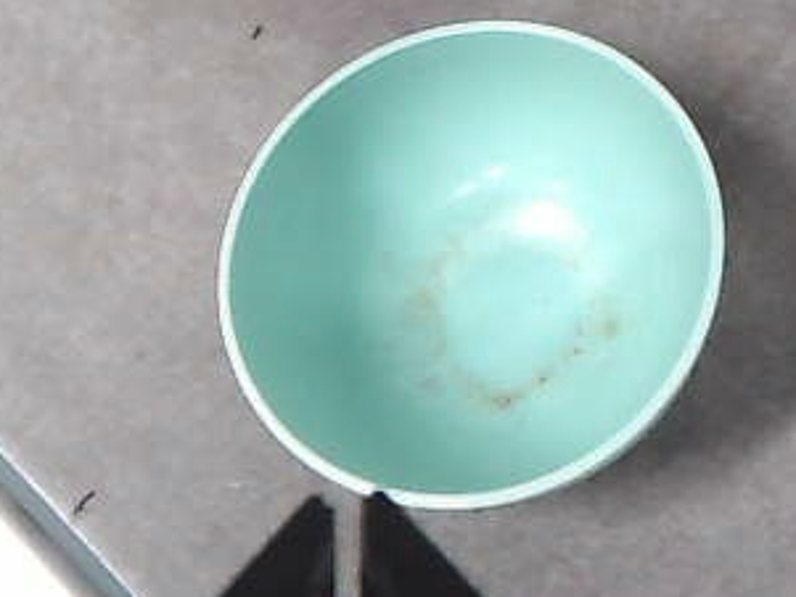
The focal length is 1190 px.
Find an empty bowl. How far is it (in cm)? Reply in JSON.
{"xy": [472, 262], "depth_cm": 33.2}
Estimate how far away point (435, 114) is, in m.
0.321
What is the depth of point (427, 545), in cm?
10.9
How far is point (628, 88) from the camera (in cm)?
29.2
